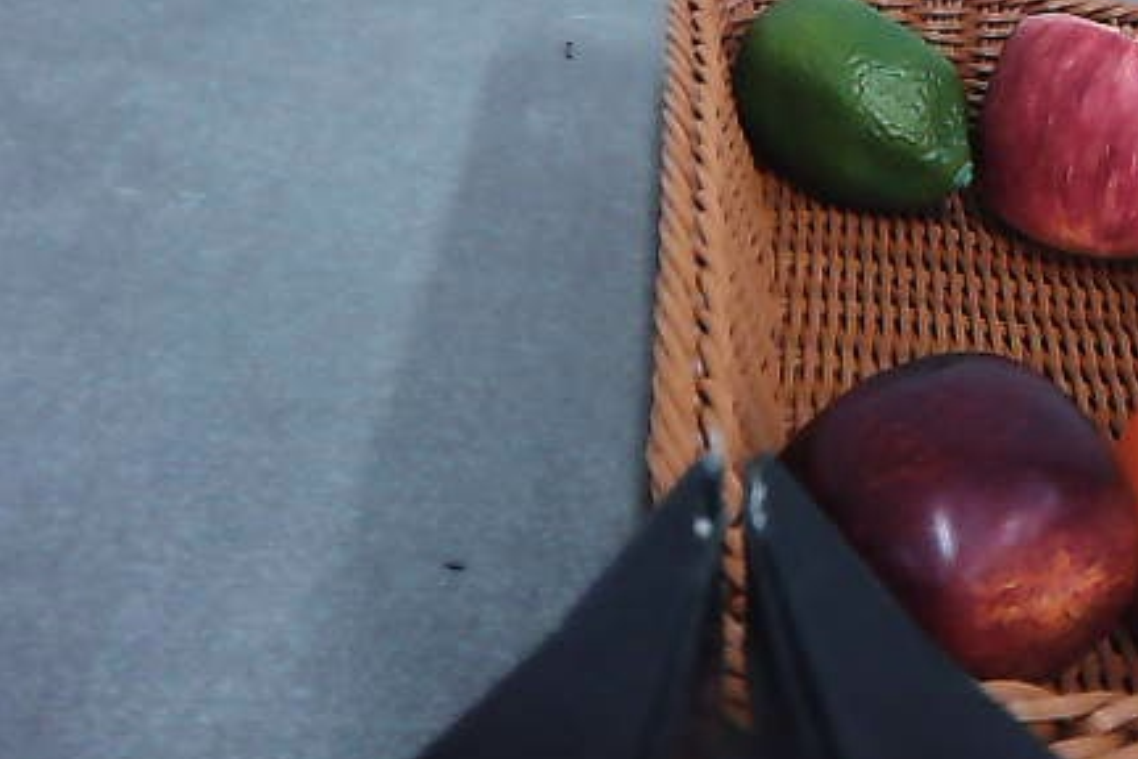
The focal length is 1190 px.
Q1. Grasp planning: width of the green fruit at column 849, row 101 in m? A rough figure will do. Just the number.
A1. 0.06

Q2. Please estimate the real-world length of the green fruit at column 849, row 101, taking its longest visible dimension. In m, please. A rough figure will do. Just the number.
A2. 0.08

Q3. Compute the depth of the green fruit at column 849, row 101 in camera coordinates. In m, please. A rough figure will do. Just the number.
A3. 0.35

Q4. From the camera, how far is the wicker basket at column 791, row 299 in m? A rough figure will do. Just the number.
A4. 0.33

